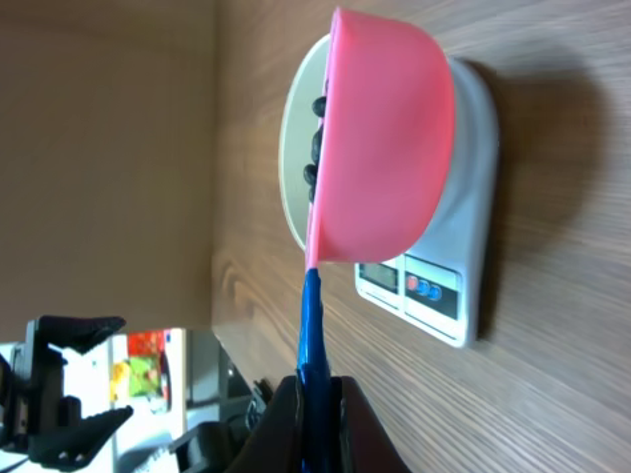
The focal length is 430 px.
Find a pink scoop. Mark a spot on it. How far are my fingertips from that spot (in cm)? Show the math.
Where the fingertips would meet: at (320, 397), depth ≈ 9.5 cm
Pink scoop: at (389, 119), depth ≈ 17.6 cm
Forward = object depth - fingertip depth = 17.6 - 9.5 = 8.1 cm
Right of the fingertips ≈ 2.8 cm
Down from the fingertips ≈ -8.4 cm
Distance = √(forward² + right² + down²) = √(8.1² + 2.8² + (-8.4)²) = 12.0 cm
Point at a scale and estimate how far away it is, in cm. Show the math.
Position in the image: (422, 285)
Edges: (406, 320), (496, 123)
Span in the image = √((496 - 406)² + (320 - 123)²) = 217 px
Actual span ≈ 17.7 cm
Depth = focal length × actual span / span in the image = 430 × 17.7 / 217 = 35.1 cm
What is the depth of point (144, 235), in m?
1.005
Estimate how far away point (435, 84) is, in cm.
18.0
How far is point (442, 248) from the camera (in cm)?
32.8
